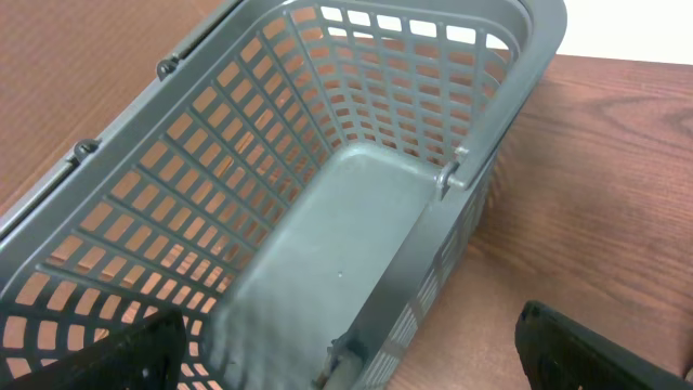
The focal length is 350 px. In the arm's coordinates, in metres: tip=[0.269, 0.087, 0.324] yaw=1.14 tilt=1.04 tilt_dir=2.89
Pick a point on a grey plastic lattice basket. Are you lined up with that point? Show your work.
Grey plastic lattice basket: pixel (267, 202)
Going straight down, the gripper lands at: (388, 352)
Error right in the image ~ -0.182 m
Error up in the image ~ 0.209 m
Image right, in the arm's axes = (cos(yaw), sin(yaw)) = (cos(1.14), sin(1.14)) = (0.418, 0.909)
Image up, in the arm's axes = (-sin(yaw), cos(yaw)) = (-0.909, 0.418)
Move = error right * image right + error up * image up = -0.182 * (0.418, 0.909) + 0.209 * (-0.909, 0.418) = (-0.266, -0.078) m
New position = tip + move = (0.269, 0.087) + (-0.266, -0.078) = (0.003, 0.009) m
Distance to move = sqrt((-0.266)**2 + (-0.078)**2) = 0.277 m
Lined up (within 0.02 m)? 0.277 >= 0.02, so no
